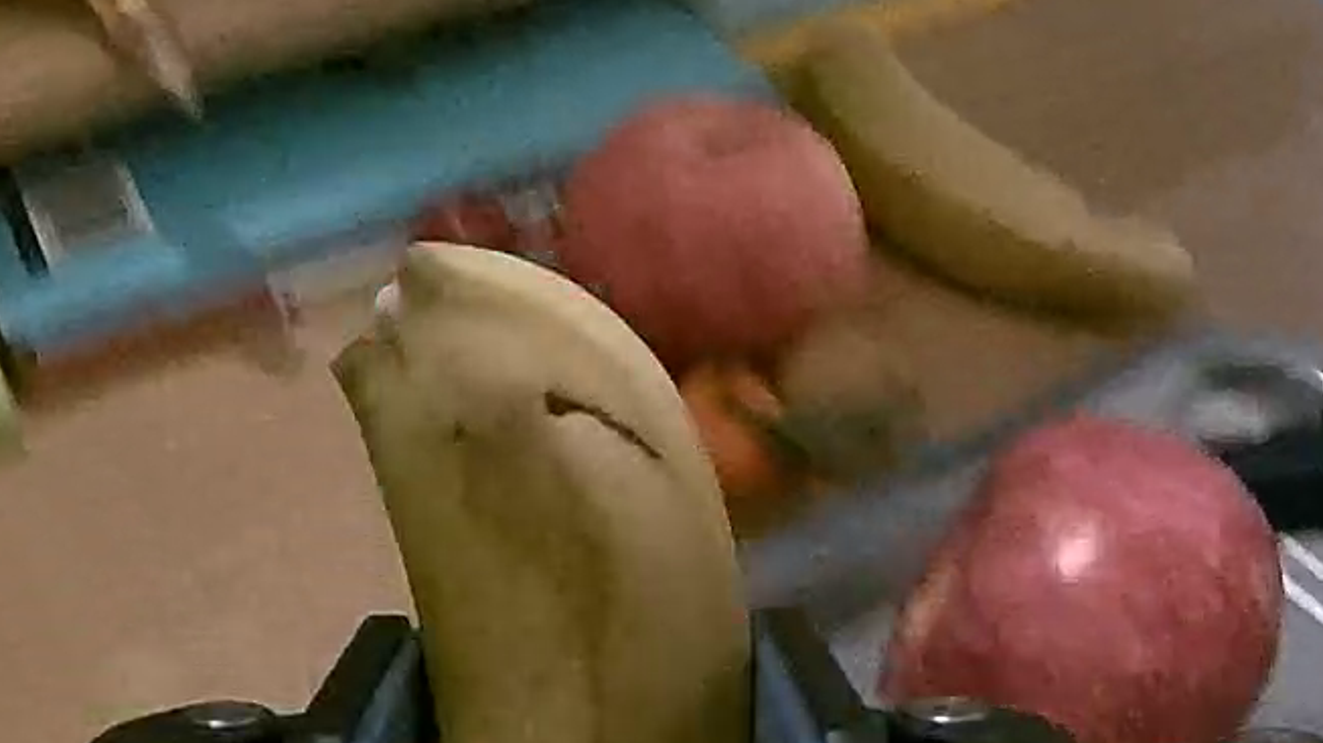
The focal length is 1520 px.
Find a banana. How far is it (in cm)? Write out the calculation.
Location: (957, 201)
Edges: (930, 270), (1013, 150)
Size in pixels = √((1013 − 930)² + (270 − 150)²) = 146 px
Real size ≈ 3.6 cm
Distance from the camera = focal length × real size ÷ size in pixels = 1520 × 3.6 ÷ 146 = 37.5 cm
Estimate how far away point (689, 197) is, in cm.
31.6
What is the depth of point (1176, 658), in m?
0.18
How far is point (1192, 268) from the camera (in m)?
0.34
